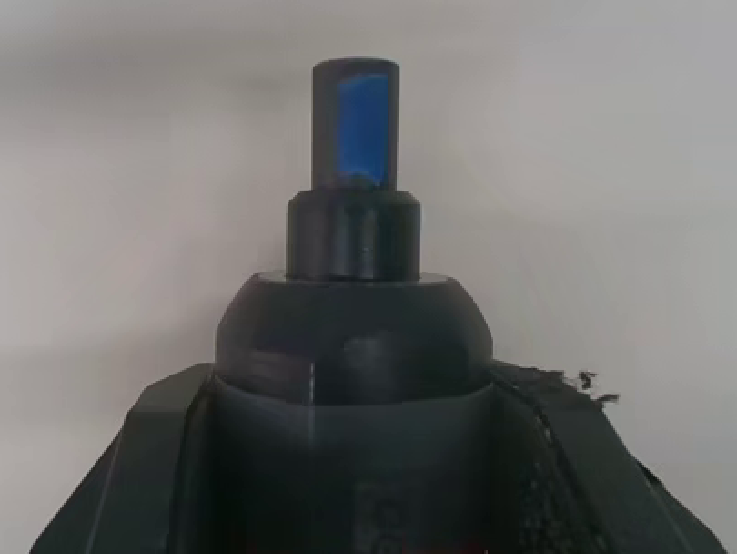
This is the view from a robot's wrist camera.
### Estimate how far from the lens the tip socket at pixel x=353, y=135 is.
8.4 centimeters

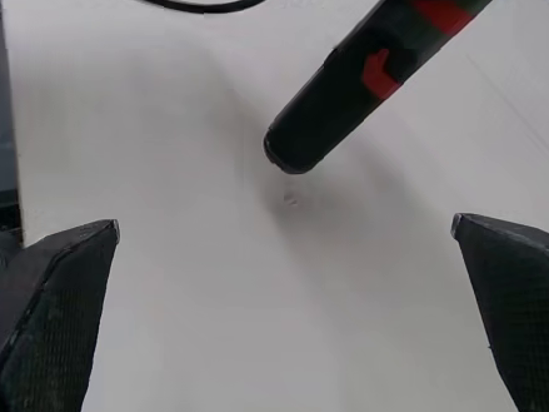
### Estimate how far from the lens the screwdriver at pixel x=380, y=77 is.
19.3 centimeters

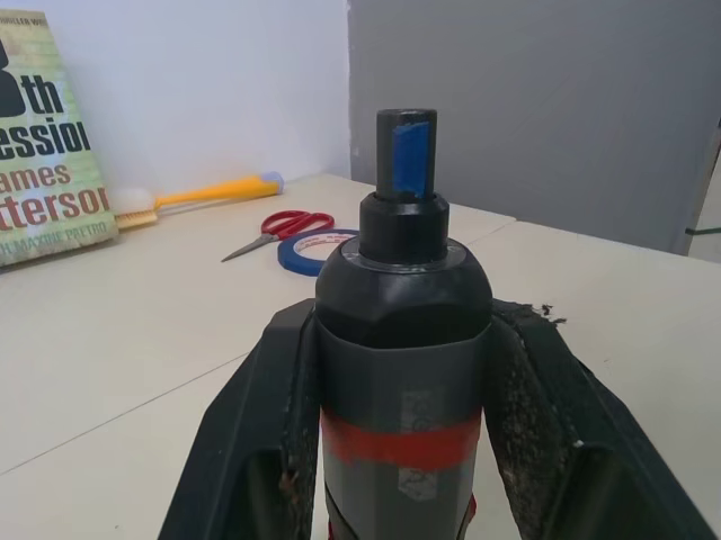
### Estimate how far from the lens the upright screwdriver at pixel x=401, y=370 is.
7.6 centimeters

